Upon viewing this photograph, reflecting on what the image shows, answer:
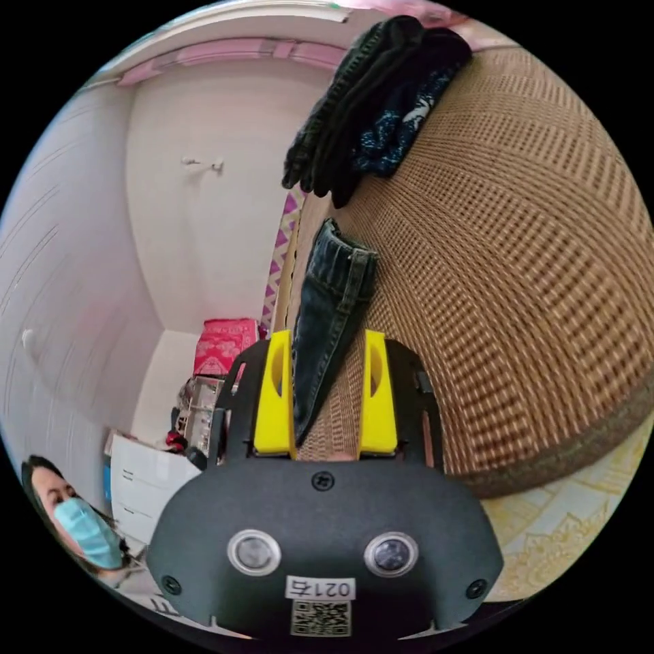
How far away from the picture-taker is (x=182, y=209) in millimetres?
1511

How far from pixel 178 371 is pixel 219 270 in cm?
192.0

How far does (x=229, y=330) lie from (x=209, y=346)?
0.41 meters

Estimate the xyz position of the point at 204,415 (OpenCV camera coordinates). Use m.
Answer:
(-1.938, 1.226, 2.448)

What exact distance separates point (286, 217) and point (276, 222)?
13.9 cm

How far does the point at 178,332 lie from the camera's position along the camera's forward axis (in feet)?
10.03

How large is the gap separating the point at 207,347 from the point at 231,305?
0.76 meters

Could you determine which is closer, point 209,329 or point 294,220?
point 294,220

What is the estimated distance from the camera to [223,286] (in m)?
2.43

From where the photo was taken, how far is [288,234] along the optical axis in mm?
1899

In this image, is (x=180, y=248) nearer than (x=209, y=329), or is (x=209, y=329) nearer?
(x=180, y=248)

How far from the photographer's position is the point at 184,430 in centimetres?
211.9

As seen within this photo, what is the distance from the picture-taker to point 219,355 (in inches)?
104.74

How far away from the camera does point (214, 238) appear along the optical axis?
187.9 cm

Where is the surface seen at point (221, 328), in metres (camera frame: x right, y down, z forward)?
(-1.793, -0.098, 2.853)

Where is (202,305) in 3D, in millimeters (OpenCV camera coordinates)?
(-2045, -463, 2664)

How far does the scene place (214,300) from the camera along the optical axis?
261.3cm

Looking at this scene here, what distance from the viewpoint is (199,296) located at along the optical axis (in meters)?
2.52

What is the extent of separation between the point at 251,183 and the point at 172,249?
1.39 m

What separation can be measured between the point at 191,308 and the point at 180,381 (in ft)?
4.03
